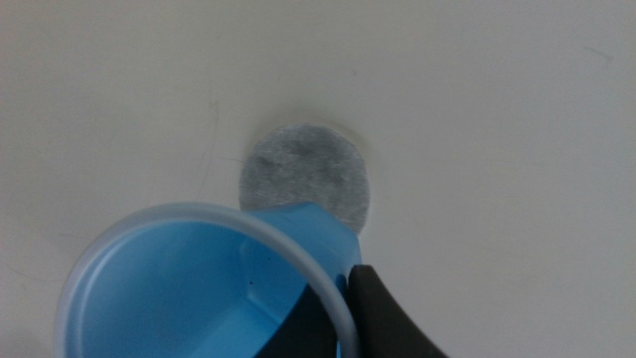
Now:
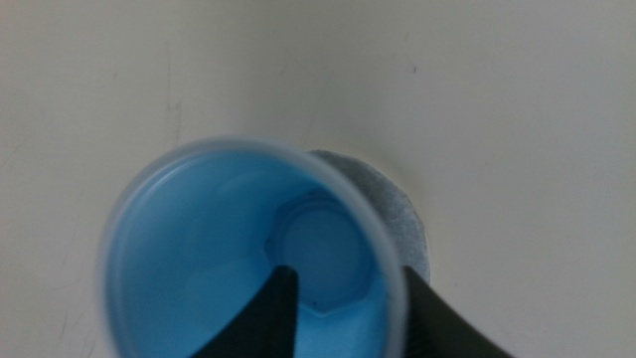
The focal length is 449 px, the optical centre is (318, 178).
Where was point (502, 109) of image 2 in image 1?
[411, 94]
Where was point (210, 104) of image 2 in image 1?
[243, 101]
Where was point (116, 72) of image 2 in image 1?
[184, 84]
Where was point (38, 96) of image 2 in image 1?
[133, 102]
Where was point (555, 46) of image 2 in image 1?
[437, 56]
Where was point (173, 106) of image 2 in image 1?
[220, 103]
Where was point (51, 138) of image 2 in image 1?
[142, 128]
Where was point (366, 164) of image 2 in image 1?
[336, 130]
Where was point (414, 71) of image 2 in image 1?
[361, 74]
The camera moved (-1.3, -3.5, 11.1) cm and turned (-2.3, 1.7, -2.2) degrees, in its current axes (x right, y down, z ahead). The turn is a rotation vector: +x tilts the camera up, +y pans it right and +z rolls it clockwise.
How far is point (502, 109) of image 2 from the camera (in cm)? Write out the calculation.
Same point in image 1: (411, 94)
Lens distortion: small
Corrected for the turn = (411, 94) rotated by (2.3, -1.7, 2.2) degrees = (401, 79)
Shift in x = 401 - 502 = -101 px
Pixels from centre = 401 - 318 = 83 px
Depth = (focal length × move right - pixels from centre × move ahead) / shift = (449 × (-1.3) - 83 × 11.1) / (-101) = (-583.7 - 921.3) / (-101) = -1505 / (-101) = 14.9 cm
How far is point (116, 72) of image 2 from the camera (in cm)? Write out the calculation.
Same point in image 1: (184, 84)
Lens distortion: small
Corrected for the turn = (184, 84) rotated by (2.3, -1.7, 2.2) degrees = (172, 59)
Shift in x = 172 - 116 = 56 px
Pixels from centre = 172 - 318 = -146 px
Depth = (focal length × move right - pixels from centre × move ahead) / shift = (449 × (-1.3) - (-146) × 11.1) / 56 = (-583.7 - (-1620.6)) / 56 = 1036.9 / 56 = 18.5 cm
